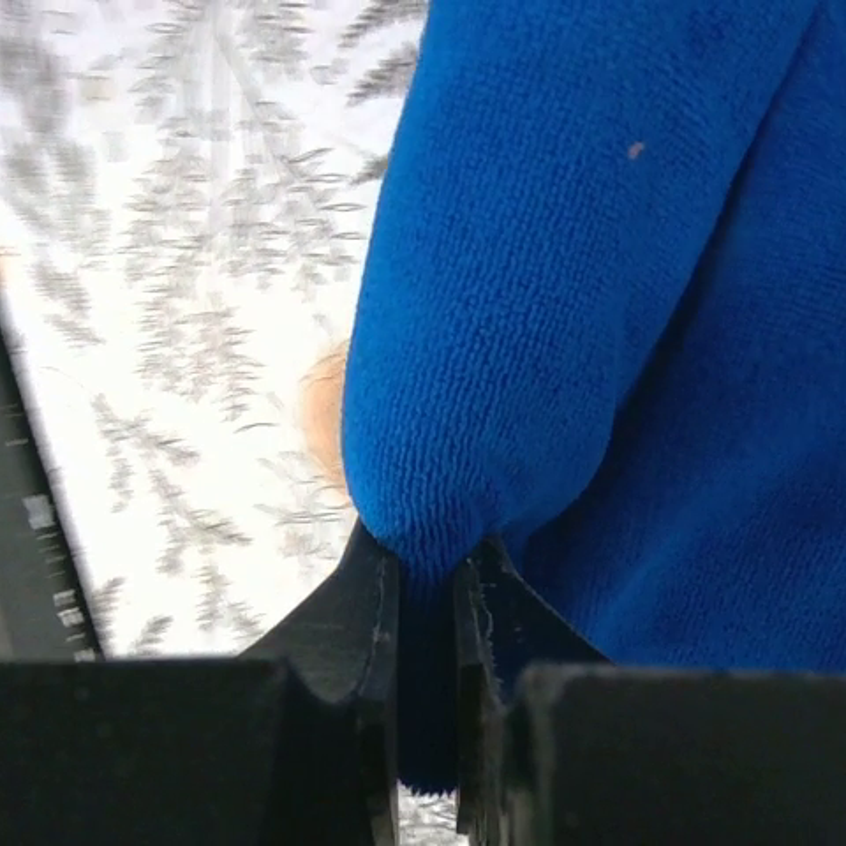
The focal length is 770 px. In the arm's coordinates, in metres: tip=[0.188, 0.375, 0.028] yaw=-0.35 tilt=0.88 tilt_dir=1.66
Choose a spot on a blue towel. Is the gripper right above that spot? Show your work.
Blue towel: pixel (829, 265)
Going straight down, the gripper lands at: (485, 497)
Offset right in the picture ≈ 0.067 m
Offset up in the picture ≈ 0.048 m
Picture right, in the arm's axes = (cos(yaw), sin(yaw)) = (cos(-0.35), sin(-0.35)) = (0.939, -0.343)
Picture up, in the arm's axes = (-sin(yaw), cos(yaw)) = (0.343, 0.939)
Move = offset right * picture right + offset up * picture up = 0.067 * (0.939, -0.343) + 0.048 * (0.343, 0.939) = (0.079, 0.022) m
Goal = tip + move = (0.188, 0.375) + (0.079, 0.022) = (0.267, 0.397) m
Distance to move = sqrt(0.079^2 + 0.022^2) = 0.082 m
Lined up (within 0.02 m)? 0.082 >= 0.02, so no
